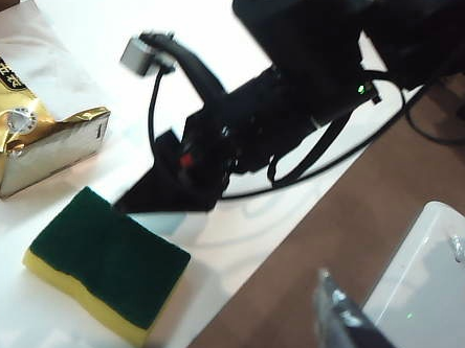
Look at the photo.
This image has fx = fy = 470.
Poking the sponge so it drifts toward the tissue pack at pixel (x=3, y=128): right or left side, as the camera sees it?
A. left
B. right
Answer: B
If the image were rotated 180 degrees, which side of the tissue pack would the sponge be on, left or right?
A. right
B. left
Answer: B
